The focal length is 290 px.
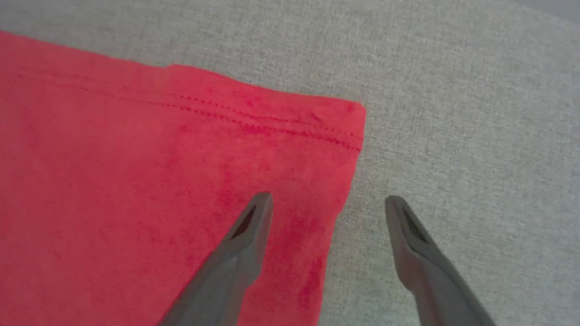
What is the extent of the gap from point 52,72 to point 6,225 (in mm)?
76

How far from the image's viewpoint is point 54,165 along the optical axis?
143 millimetres

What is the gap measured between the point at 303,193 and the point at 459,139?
8.2cm

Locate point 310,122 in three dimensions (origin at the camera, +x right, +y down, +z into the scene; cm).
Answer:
(1.0, -2.0, 14.0)

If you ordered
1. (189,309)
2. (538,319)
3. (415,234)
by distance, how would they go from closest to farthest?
(189,309) → (415,234) → (538,319)

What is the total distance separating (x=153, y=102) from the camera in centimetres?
14.6

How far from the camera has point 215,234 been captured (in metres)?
0.14

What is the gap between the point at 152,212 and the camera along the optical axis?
0.14 metres

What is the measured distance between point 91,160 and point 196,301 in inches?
4.39

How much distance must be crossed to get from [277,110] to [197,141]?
0.135ft

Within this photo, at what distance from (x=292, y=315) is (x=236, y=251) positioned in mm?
70

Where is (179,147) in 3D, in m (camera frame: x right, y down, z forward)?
(-0.053, -0.007, 0.143)

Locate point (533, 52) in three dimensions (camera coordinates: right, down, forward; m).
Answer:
(0.133, -0.061, 0.143)

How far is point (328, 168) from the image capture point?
0.450ft

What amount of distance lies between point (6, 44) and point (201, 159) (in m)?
0.12

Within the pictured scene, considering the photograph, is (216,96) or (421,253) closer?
(421,253)

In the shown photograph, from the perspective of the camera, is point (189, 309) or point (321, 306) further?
point (321, 306)

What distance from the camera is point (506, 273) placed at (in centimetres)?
12.9

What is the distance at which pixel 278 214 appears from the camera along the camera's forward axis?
134 millimetres

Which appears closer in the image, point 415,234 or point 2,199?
point 415,234

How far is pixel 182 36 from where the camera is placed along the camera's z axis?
14.7cm

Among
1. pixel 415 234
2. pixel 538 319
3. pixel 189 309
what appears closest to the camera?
pixel 189 309

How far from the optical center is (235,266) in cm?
7.6
